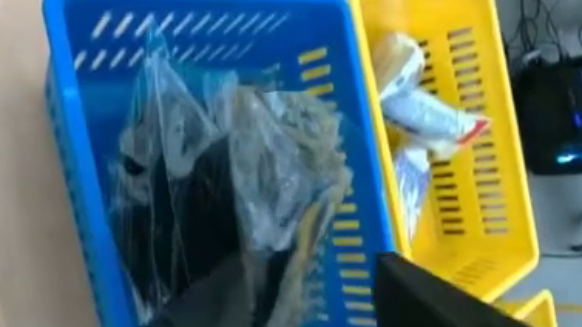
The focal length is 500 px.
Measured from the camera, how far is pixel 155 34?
0.161m

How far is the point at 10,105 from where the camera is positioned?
0.163 m

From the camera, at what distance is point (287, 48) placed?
7.96 inches

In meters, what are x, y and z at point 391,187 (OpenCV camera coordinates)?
(0.039, 0.010, 0.198)

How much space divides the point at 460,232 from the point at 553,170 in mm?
2117

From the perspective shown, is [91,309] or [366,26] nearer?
[91,309]

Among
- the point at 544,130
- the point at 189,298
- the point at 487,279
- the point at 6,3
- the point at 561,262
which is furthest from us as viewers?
the point at 561,262

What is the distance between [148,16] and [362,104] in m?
0.085

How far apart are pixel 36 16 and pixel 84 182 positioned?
0.084 meters

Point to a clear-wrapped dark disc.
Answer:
[190,207]

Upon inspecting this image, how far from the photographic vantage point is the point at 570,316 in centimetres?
236.7

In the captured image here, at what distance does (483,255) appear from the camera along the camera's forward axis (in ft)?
0.924

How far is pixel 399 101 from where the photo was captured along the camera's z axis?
0.816 ft

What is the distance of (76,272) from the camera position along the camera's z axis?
17.1cm

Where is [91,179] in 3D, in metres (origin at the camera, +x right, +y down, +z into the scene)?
(-0.050, 0.004, 0.123)

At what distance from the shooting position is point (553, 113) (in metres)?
2.119

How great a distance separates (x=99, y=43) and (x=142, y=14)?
0.020 meters

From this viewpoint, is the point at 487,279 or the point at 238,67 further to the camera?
the point at 487,279
